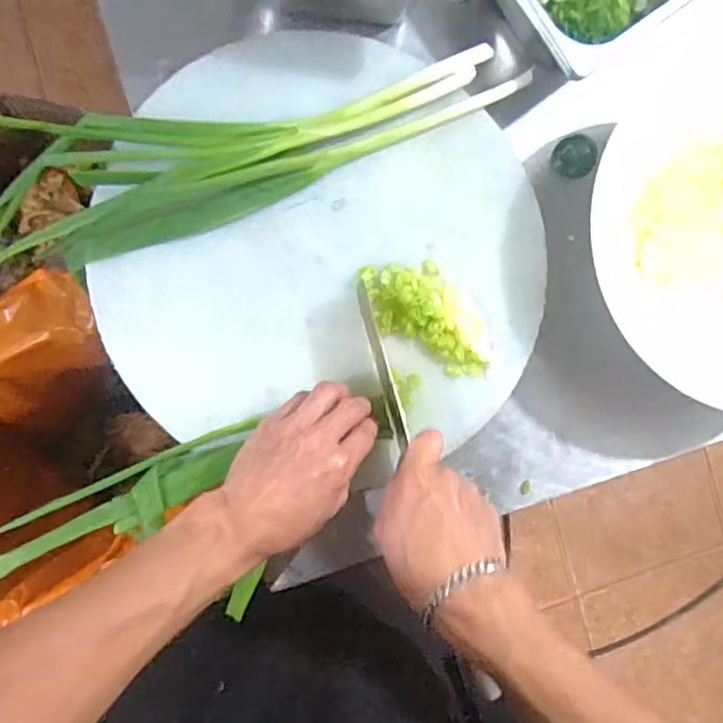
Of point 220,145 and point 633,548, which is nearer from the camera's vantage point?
point 220,145

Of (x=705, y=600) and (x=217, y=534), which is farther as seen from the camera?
(x=705, y=600)

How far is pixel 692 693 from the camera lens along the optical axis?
4.634 feet

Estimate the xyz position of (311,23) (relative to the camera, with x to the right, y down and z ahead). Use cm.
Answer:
(-4.2, -28.8, 53.1)

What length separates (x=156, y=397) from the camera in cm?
47.8

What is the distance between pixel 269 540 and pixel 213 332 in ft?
0.569

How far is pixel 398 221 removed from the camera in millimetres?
518

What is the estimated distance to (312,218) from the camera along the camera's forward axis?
500 mm

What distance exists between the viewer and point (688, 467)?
1.409 meters

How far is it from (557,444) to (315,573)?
0.789ft

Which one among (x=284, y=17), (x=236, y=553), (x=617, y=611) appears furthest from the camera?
(x=617, y=611)

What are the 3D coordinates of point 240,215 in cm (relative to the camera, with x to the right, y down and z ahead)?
(-9.5, -11.4, 48.7)

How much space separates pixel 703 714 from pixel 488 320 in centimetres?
139.2

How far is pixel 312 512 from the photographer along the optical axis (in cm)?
40.3

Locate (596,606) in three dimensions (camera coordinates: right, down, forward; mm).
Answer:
(519, 542, 1379)

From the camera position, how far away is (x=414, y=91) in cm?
50.8

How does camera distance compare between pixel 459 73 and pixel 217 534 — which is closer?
pixel 217 534

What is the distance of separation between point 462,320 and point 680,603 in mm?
1256

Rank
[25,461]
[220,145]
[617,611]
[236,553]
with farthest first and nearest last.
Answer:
[617,611]
[25,461]
[220,145]
[236,553]

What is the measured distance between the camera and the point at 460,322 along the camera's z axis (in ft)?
1.667

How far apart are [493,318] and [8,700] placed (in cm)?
41.0

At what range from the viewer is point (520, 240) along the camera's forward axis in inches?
20.78

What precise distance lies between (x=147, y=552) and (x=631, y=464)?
0.413 meters
